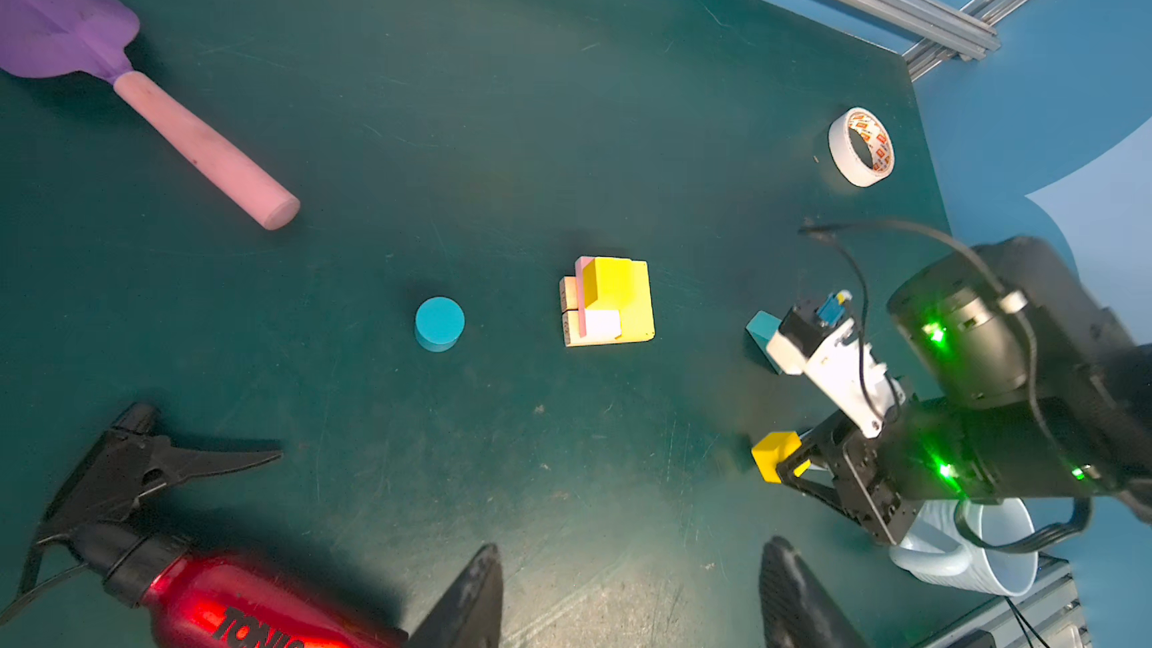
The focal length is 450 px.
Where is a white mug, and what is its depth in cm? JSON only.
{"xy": [936, 555], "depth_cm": 42.1}
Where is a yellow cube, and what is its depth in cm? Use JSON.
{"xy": [607, 274], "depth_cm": 33.1}
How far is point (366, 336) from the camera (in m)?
0.303
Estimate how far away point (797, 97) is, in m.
0.574
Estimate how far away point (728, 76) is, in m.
0.524
